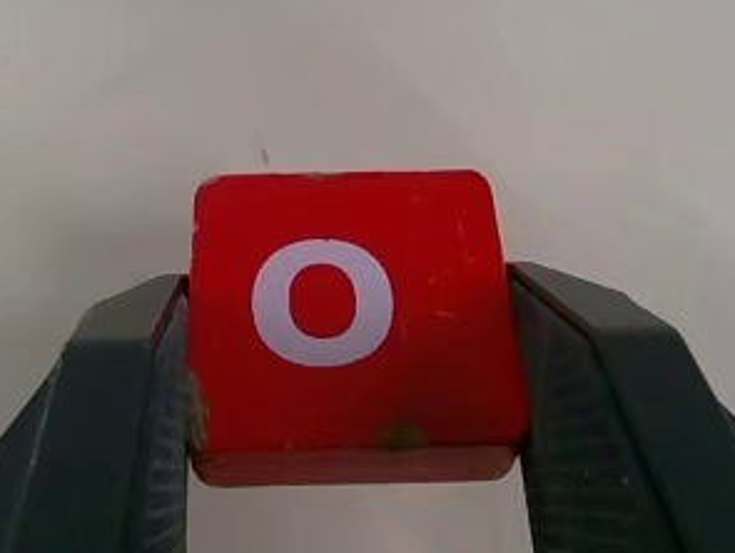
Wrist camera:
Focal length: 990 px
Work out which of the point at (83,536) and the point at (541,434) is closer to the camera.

The point at (83,536).

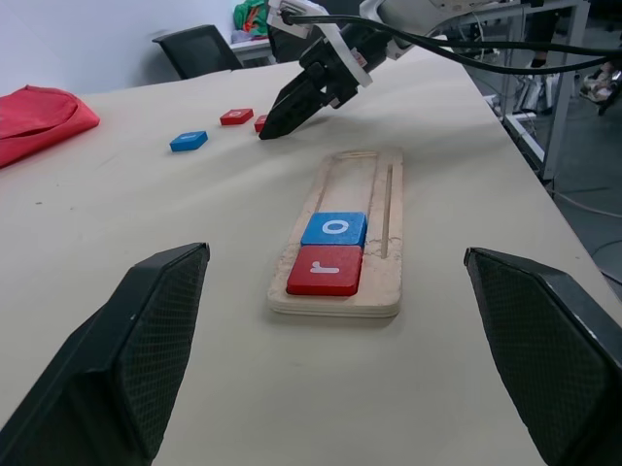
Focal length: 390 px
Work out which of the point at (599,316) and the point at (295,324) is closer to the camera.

The point at (599,316).

